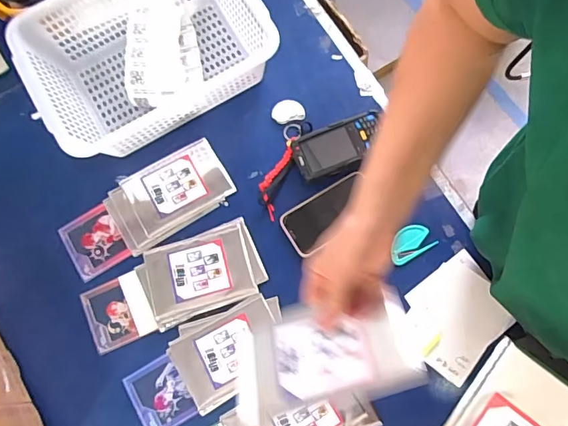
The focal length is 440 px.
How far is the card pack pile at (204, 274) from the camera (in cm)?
66.3
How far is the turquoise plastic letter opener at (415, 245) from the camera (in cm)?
67.3
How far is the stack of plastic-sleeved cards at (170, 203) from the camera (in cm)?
69.4
